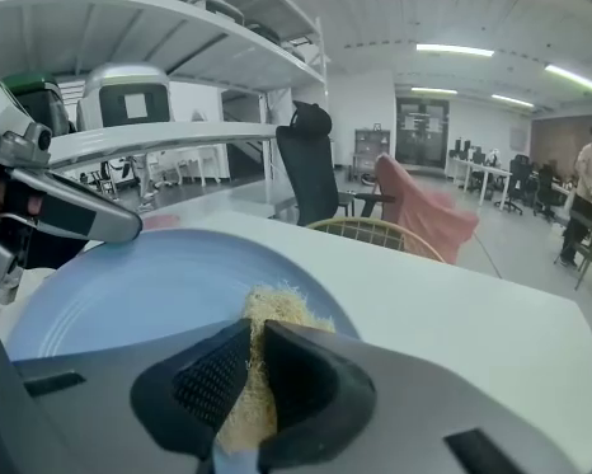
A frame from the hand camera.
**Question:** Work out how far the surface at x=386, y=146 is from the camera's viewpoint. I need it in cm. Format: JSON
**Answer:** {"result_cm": 423}

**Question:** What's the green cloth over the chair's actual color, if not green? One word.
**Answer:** Pink

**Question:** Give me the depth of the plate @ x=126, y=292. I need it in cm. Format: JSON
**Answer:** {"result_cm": 12}

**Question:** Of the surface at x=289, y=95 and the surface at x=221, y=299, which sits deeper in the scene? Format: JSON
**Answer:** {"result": "surface at x=289, y=95"}

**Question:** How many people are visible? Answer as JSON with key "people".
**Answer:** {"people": 1}

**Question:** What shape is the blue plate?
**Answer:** Round and shallow

